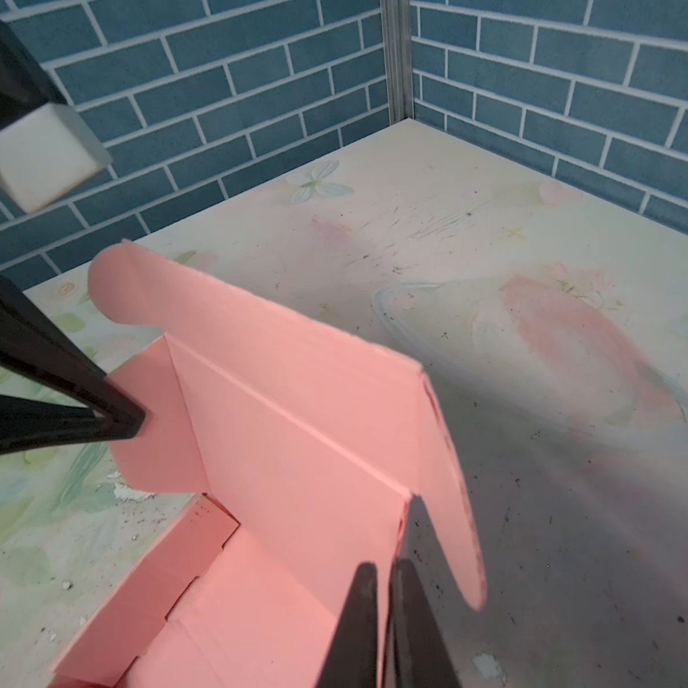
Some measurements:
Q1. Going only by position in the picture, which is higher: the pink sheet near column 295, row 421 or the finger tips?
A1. The pink sheet near column 295, row 421

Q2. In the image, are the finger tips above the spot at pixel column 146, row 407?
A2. No

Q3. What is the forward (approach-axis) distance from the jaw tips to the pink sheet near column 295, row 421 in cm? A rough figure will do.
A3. 5 centimeters

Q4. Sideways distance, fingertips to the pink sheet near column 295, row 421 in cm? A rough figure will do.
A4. Left 3 centimeters

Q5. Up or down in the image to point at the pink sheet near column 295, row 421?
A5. Up

